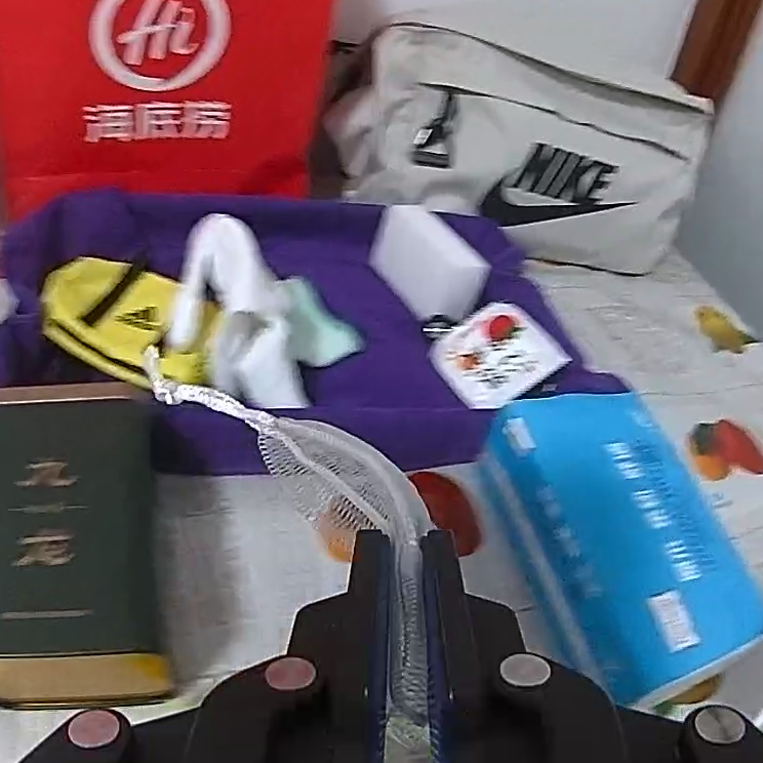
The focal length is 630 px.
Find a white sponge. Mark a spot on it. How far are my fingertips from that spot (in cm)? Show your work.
Where the fingertips would meet: pixel (398, 553), depth ≈ 13.1 cm
White sponge: pixel (427, 260), depth ≈ 40.5 cm
Ahead = object depth − fingertip depth = 40.5 − 13.1 = 27.4 cm
Right of the fingertips ≈ 1.8 cm
Down from the fingertips ≈ -11.8 cm
Distance = √(ahead² + right² + down²) = √(27.4² + 1.8² + (-11.8)²) = 29.9 cm
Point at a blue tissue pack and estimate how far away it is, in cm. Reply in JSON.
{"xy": [615, 549], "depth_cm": 25.3}
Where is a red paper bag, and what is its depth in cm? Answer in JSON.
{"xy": [165, 24], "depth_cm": 32.4}
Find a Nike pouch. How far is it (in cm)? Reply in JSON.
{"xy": [523, 157], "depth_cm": 46.1}
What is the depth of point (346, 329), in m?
0.378
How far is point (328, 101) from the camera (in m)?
0.492
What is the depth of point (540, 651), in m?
0.272
